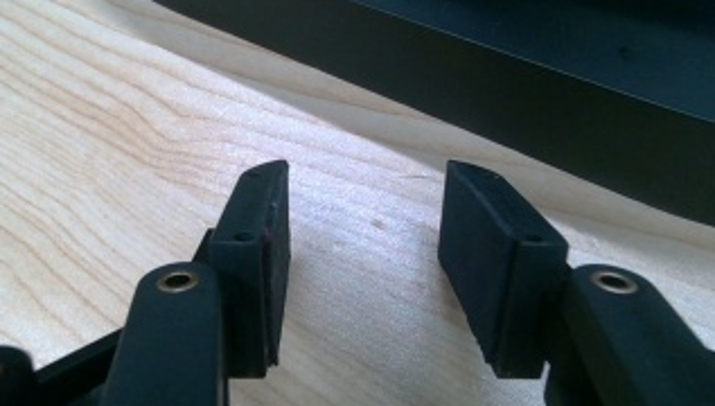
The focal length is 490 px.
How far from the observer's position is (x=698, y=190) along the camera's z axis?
106 millimetres

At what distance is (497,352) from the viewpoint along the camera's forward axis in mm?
78

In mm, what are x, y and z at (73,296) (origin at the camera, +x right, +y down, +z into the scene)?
(-65, 21, 108)

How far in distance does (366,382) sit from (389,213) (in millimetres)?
39

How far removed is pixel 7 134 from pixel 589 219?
154 mm

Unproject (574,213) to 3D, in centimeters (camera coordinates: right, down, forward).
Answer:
(5.0, 0.2, 11.8)

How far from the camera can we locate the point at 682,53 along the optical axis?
0.136 meters

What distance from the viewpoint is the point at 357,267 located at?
0.366 feet

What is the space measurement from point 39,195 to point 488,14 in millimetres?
134

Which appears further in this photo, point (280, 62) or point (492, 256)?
point (280, 62)

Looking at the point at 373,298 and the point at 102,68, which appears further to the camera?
the point at 102,68

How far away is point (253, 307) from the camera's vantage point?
0.072 m

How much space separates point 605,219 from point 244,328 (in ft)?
0.286

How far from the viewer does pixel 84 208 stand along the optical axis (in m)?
0.119

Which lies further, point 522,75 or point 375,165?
point 375,165

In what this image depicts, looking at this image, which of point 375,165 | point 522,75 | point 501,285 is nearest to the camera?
point 501,285

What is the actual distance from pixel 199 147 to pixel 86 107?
1.52 inches

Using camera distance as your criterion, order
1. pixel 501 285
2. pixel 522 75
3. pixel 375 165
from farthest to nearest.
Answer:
pixel 375 165, pixel 522 75, pixel 501 285

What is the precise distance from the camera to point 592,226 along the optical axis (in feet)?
0.380

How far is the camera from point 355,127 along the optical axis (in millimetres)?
130

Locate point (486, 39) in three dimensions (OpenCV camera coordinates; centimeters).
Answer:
(3.6, -4.7, 14.0)

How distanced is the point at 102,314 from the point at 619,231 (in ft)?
0.387

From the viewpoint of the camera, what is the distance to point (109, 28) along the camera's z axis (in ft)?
0.494
